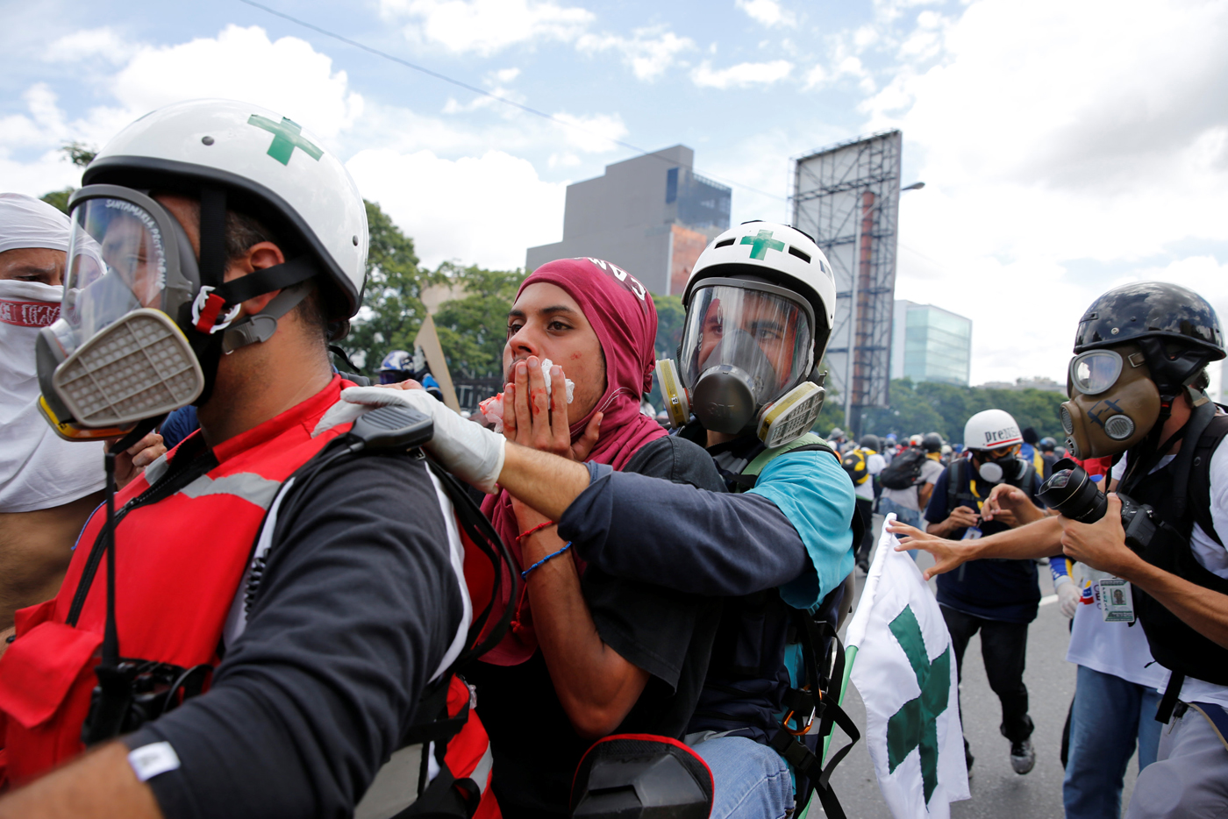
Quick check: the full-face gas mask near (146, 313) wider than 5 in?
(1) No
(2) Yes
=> (2)
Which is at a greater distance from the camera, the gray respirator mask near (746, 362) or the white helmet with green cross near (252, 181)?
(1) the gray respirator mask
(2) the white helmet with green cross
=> (1)
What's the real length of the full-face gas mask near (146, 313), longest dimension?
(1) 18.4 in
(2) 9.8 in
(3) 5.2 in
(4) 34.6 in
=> (2)
